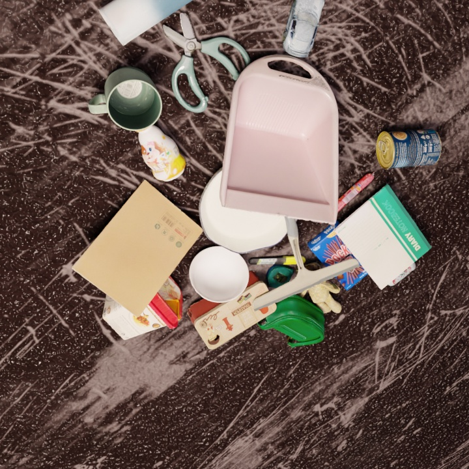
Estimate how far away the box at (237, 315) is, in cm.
126.1
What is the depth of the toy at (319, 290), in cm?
132.4
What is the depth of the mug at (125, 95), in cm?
97.1
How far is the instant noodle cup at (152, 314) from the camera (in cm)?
116.7
